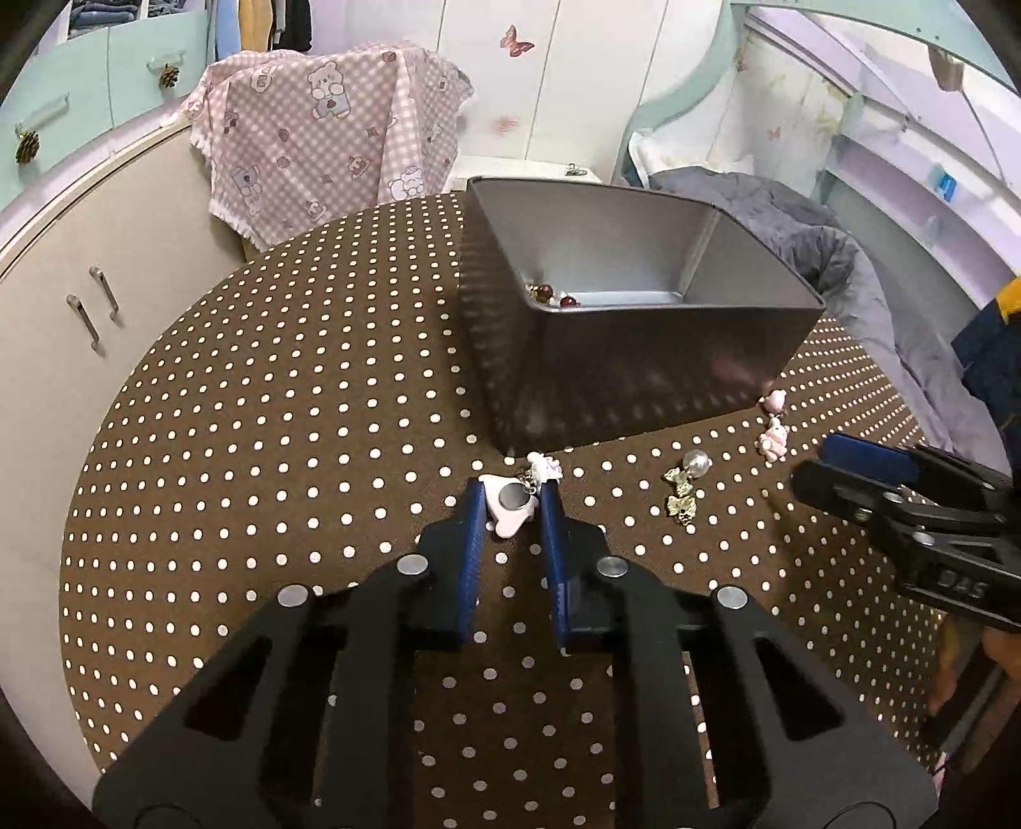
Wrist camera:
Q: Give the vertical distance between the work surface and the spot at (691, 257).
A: Approx. 32 mm.
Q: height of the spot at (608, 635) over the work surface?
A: Approx. 45 mm.
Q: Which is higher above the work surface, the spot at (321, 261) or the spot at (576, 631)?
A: The spot at (576, 631).
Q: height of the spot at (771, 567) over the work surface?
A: Approx. 0 mm.
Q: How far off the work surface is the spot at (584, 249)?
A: Approx. 31 mm.
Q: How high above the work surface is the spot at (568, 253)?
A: Approx. 28 mm.
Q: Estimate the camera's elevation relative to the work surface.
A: Approx. 119 mm.
